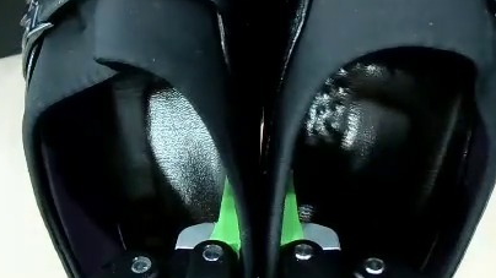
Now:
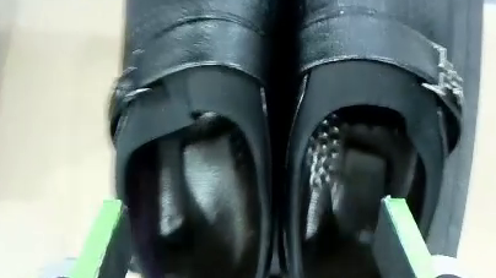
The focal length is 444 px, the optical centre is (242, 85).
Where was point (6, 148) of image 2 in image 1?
hidden
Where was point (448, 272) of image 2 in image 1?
on the gripper
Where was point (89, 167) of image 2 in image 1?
hidden
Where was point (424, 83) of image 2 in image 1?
moved
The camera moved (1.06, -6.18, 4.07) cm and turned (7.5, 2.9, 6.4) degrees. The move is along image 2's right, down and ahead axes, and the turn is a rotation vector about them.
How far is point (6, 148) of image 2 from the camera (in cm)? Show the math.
Match in image 1: hidden, so can't triangulate
Depth by eye: about 35.3 cm
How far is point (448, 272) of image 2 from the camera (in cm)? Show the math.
Match in image 1: it moves with the camera, so can't triangulate
Depth by eye: about 9.9 cm
